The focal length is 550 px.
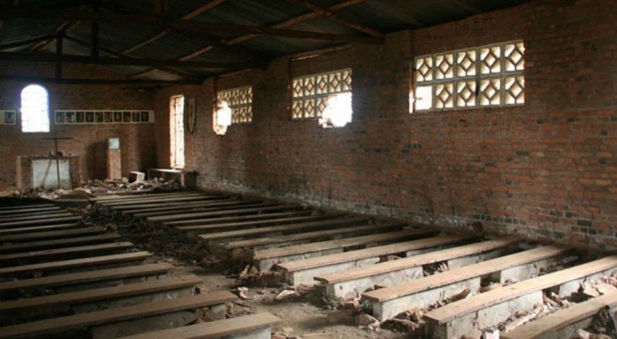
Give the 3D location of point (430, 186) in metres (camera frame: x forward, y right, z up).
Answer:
(7.37, 1.63, -0.23)

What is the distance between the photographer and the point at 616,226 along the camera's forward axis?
546cm

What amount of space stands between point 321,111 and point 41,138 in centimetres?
1036

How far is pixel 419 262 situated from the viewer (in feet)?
17.2

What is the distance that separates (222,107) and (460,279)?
31.2ft

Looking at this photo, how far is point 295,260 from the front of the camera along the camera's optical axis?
5.83 meters

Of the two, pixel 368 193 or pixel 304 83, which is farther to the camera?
pixel 304 83

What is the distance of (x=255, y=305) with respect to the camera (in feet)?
15.5

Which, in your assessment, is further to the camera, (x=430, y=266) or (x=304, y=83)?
(x=304, y=83)

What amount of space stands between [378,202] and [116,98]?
1155cm

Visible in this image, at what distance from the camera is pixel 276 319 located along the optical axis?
3.63m

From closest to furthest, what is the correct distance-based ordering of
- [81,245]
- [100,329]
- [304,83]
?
[100,329], [81,245], [304,83]

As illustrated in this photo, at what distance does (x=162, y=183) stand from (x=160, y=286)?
1120 centimetres

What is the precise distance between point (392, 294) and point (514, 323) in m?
0.88

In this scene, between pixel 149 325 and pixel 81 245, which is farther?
pixel 81 245

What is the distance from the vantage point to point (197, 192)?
12.9 m

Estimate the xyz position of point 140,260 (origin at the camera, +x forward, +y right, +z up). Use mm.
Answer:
(5605, -1705, -926)

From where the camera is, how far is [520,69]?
6.30 m

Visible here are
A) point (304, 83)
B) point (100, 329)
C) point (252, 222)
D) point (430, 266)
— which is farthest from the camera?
point (304, 83)

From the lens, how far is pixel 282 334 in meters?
3.95

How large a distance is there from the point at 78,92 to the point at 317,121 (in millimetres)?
10012

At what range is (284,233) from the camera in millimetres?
7234

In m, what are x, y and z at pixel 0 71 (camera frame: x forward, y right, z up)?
(15.34, -8.54, 2.73)
